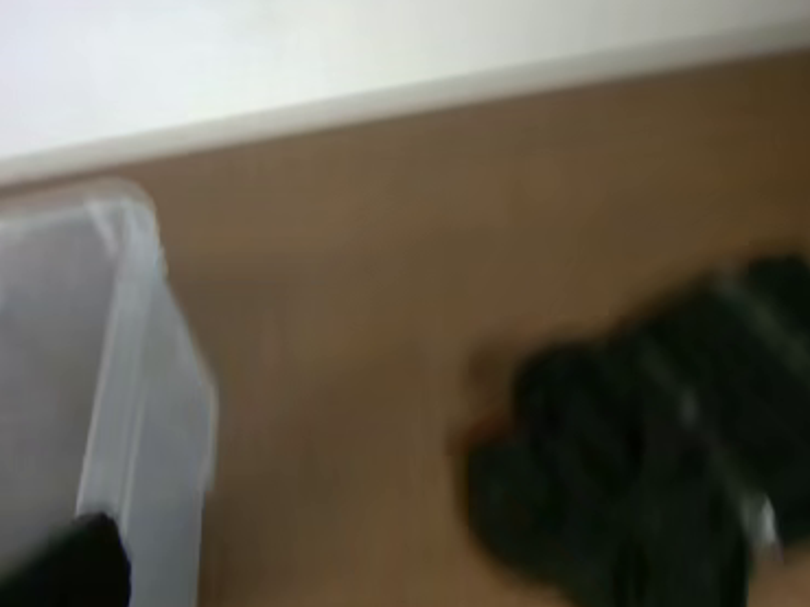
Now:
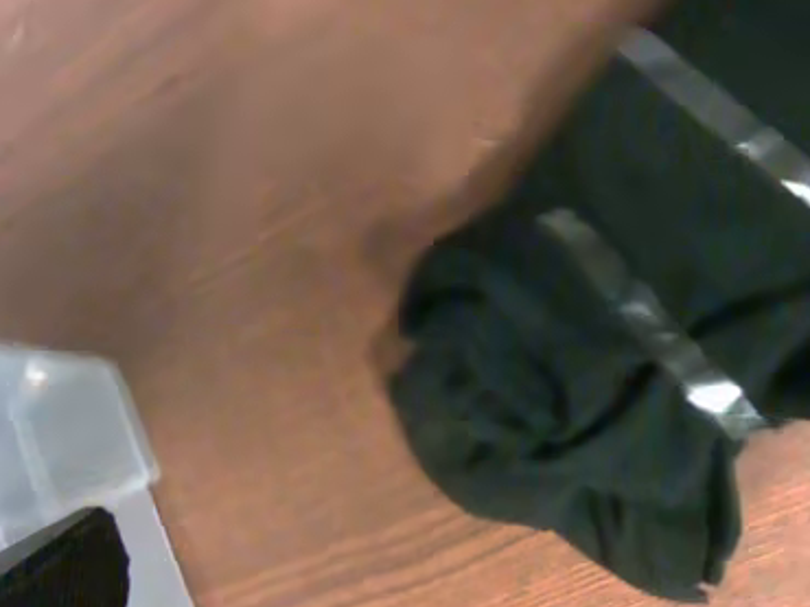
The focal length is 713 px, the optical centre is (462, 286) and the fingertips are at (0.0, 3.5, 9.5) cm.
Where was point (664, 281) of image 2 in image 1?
[719, 414]
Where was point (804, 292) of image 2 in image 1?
out of view
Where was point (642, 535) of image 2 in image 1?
out of view
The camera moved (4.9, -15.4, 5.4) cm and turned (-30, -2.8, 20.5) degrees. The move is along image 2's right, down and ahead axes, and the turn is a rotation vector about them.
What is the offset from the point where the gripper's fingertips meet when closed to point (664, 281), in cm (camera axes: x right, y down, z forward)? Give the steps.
Same point in image 1: (719, 414)
Lens distortion: small
Corrected for the turn = (719, 414) rotated by (30, 2.8, -20.5) degrees = (742, -84)
Disparity in y = -84 − 281 = -365 px
Pixels from centre = -84 − 286 = -370 px
Depth = (focal length × move down − pixels from centre × move ahead) ÷ disparity = (713 × (-15.4) − (-370) × 5.4) ÷ (-365) = (-10980.2 − (-1998)) ÷ (-365) = -8982.2 ÷ (-365) = 24.6 cm
Right of the camera = (x − centre x) × depth ÷ focal length = (664 − 462) × 24.6 ÷ 713 = 7.0 cm
Down from the camera = (y − centre y) × depth ÷ focal length = (281 − 286) × 24.6 ÷ 713 = -0.2 cm
From the fingertips = (right, down, depth) − fingertips = (7.0, -0.2, 24.6) − (0.0, 3.5, 9.5) = (7.0, -3.7, 15.1) cm
If I closed now, would that point be between the fingertips? no
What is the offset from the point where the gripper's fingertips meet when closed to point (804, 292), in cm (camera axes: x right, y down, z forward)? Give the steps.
Same point in image 1: out of view, so can't triangulate
Depth ≈ 24.4 cm
Right of the camera = (x − centre x) × depth ÷ focal length = (804 − 462) × 24.4 ÷ 713 = 11.7 cm
Down from the camera = (y − centre y) × depth ÷ focal length = (292 − 286) × 24.4 ÷ 713 = 0.2 cm
From the fingertips = (right, down, depth) − fingertips = (11.7, 0.2, 24.4) − (0.0, 3.5, 9.5) = (11.7, -3.3, 14.9) cm
If I closed now, would that point be between the fingertips? no
